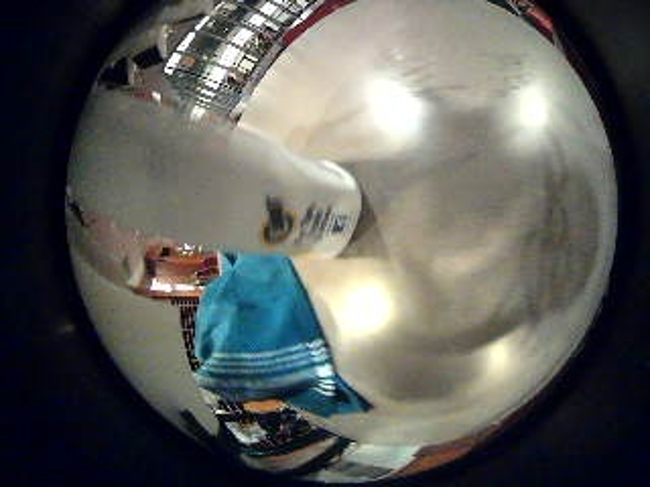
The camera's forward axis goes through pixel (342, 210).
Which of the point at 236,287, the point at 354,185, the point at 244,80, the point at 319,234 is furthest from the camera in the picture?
the point at 244,80

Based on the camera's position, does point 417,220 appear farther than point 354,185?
No

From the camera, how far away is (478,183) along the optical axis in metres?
0.062

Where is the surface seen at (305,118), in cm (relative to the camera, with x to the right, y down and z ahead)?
(-4.8, -10.2, 16.8)

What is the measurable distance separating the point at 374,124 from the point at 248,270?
8.40 inches

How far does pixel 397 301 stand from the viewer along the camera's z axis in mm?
80

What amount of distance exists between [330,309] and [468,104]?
178 millimetres

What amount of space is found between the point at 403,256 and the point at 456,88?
115 mm

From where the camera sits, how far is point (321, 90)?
0.523 ft

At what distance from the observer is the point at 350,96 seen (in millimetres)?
127

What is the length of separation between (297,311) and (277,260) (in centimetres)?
6.0

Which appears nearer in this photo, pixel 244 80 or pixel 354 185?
pixel 354 185

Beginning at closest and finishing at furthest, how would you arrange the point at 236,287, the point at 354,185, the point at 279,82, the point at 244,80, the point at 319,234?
1. the point at 319,234
2. the point at 354,185
3. the point at 236,287
4. the point at 279,82
5. the point at 244,80

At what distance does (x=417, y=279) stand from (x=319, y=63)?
288mm

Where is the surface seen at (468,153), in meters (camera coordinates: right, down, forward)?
(0.067, -0.027, 0.067)

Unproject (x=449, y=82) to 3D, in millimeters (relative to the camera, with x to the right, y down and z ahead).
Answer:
(72, -83, 73)

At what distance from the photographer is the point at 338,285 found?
0.356 ft

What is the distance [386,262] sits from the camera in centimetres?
8.8

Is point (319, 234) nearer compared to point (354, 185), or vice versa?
point (319, 234)

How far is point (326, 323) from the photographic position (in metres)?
0.110

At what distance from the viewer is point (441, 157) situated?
7.6 cm

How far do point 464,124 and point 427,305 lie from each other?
0.348 feet

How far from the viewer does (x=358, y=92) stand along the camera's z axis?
4.81 inches
